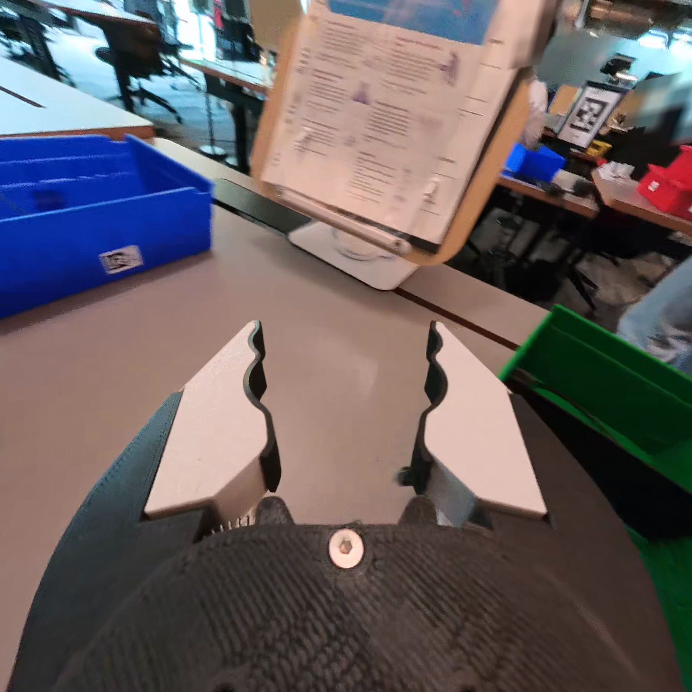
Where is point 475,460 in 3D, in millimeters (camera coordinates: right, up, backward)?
(31, -27, -68)

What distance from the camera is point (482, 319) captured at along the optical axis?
497 mm

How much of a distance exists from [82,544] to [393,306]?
1.466ft

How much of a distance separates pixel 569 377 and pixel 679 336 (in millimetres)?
486

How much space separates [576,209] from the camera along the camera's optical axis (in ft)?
4.154

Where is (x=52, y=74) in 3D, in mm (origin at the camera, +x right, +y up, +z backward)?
(-2773, 2566, -2743)

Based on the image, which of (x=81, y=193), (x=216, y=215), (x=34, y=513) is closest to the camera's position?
(x=34, y=513)

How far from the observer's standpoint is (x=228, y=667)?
0.038 m

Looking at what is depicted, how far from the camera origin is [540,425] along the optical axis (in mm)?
78

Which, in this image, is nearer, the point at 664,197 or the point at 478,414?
the point at 478,414

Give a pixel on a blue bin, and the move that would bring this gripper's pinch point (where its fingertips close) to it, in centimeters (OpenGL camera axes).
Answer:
(105, 224), offset (-27.6, 12.4, -17.9)

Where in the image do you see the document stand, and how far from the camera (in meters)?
(374,123), 0.385 meters

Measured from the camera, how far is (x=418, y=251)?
1.330ft

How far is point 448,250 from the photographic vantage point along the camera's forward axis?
1.293 feet

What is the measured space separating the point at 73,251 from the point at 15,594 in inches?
12.30

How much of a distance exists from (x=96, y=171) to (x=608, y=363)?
77.8 centimetres

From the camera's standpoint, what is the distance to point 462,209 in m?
0.378

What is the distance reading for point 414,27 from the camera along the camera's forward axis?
0.352 metres

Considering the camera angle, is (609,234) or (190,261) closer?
(190,261)

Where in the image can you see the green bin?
(599, 382)
